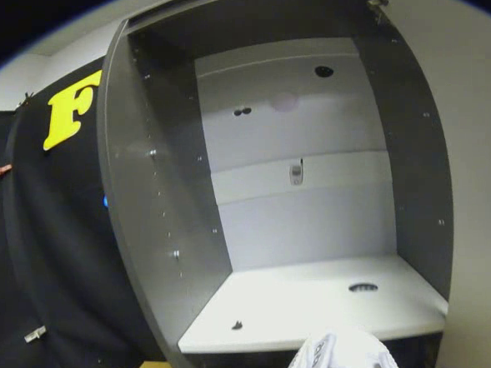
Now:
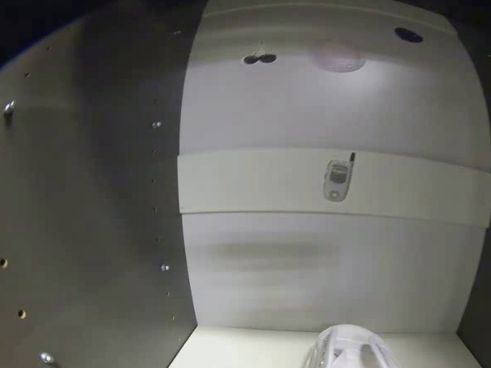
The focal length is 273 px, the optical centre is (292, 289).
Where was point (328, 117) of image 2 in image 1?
[284, 142]
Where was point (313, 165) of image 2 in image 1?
[281, 169]
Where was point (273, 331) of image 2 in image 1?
[279, 266]
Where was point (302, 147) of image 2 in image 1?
[274, 160]
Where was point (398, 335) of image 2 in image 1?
[355, 257]
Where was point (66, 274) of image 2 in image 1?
[178, 222]
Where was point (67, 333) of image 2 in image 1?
[178, 246]
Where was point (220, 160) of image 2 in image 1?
[233, 173]
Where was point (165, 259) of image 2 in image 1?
[213, 226]
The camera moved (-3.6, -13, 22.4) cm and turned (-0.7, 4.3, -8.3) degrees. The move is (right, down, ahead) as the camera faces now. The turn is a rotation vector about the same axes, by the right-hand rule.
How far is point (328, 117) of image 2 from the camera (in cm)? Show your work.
Same point in image 1: (284, 142)
Lens distortion: too large to triangulate
Depth ≈ 21.9 cm
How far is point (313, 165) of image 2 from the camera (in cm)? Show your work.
Same point in image 1: (281, 169)
Lens distortion: too large to triangulate
Depth ≈ 24.4 cm
